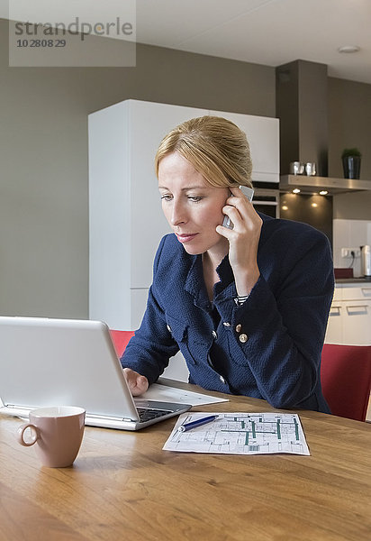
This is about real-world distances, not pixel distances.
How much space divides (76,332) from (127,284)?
2990mm

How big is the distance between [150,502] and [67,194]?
12.5ft

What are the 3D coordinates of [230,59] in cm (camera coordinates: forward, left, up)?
(535, -35, 163)

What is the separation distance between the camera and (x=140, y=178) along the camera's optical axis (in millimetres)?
4223

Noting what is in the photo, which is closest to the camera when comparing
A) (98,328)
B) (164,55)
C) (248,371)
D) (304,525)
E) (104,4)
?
(304,525)

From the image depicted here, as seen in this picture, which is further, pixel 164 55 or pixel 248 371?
pixel 164 55

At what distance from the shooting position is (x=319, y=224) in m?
5.60

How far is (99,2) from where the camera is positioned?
408cm

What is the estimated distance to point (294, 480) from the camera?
0.99 metres

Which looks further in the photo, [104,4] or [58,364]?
[104,4]

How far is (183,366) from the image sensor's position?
4.33 m

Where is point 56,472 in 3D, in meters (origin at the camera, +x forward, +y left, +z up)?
(1.05, 0.20, -0.31)

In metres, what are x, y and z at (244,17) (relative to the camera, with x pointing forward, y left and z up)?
(4.41, -0.38, 1.62)

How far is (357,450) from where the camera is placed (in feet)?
3.81

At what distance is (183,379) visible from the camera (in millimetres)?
4297

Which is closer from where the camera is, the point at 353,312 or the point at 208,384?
the point at 208,384

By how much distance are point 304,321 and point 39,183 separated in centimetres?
319

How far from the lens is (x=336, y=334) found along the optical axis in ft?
16.1

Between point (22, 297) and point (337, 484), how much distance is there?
3.63 metres

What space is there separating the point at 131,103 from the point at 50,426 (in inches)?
134

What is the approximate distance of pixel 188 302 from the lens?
1753 mm

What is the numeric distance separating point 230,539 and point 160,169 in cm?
105

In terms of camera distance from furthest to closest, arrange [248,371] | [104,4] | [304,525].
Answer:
[104,4] → [248,371] → [304,525]
